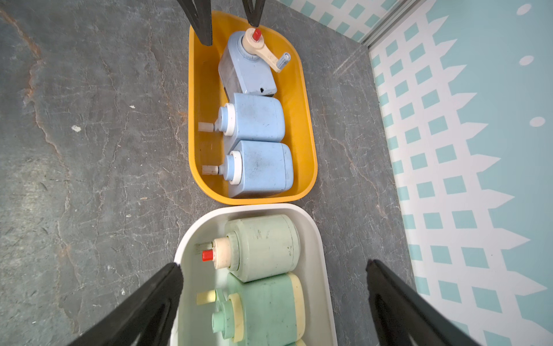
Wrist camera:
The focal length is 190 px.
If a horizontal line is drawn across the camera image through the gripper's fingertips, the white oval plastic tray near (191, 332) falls below it.
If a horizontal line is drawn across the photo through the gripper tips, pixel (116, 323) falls below it.
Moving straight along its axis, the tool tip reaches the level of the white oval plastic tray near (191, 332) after 2.0 inches.
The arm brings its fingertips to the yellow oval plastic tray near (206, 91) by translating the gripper 4.0 inches to the left, 2.1 inches up and 9.6 inches forward.
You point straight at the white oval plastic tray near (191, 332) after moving 3.5 inches to the left and 6.1 inches down.
